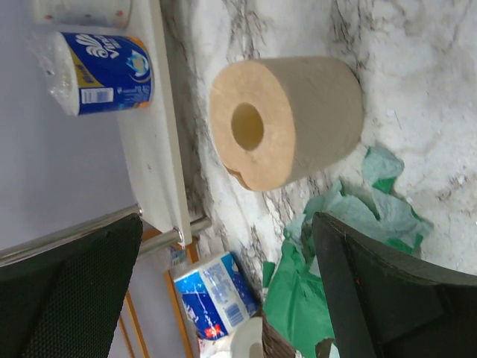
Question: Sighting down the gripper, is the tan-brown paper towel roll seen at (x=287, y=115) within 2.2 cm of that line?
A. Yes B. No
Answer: B. No

